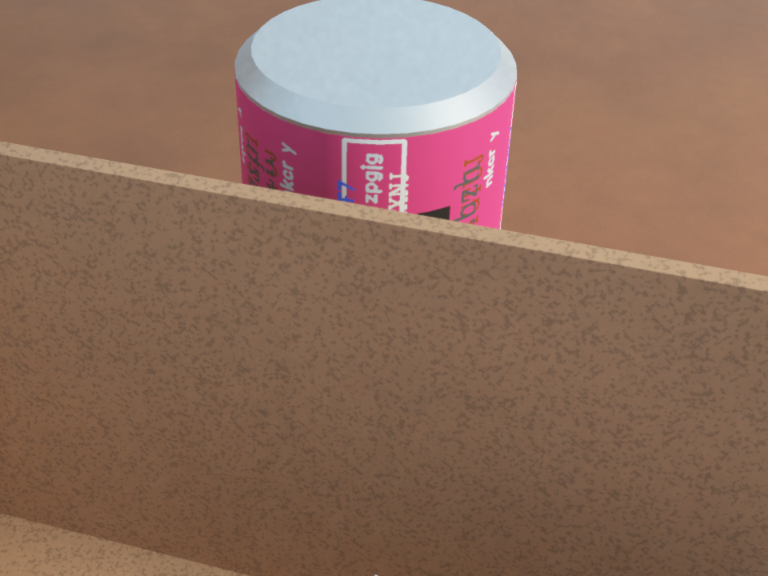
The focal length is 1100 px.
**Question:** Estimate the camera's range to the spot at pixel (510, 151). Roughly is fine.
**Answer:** 455 millimetres

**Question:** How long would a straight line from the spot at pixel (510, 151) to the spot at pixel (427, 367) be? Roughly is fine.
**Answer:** 248 millimetres

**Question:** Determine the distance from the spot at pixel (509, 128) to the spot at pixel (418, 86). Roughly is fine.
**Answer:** 28 millimetres

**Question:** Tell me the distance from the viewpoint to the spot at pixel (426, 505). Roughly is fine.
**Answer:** 247 millimetres

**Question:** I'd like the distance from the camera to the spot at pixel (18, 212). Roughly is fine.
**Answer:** 227 millimetres

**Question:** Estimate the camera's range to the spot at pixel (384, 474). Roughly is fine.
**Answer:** 245 millimetres

